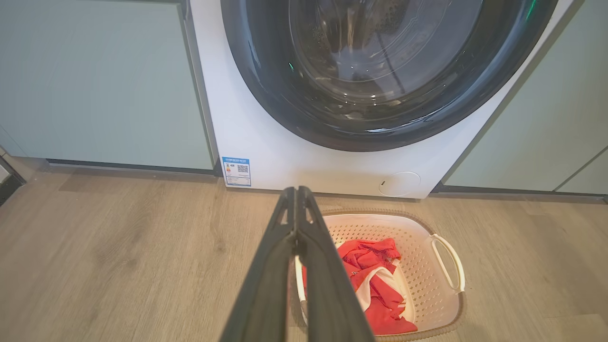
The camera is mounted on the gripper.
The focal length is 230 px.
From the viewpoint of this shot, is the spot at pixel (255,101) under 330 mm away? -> no
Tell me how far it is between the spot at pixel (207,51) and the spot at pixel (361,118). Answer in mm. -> 301 mm
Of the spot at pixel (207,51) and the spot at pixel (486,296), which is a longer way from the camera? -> the spot at pixel (486,296)
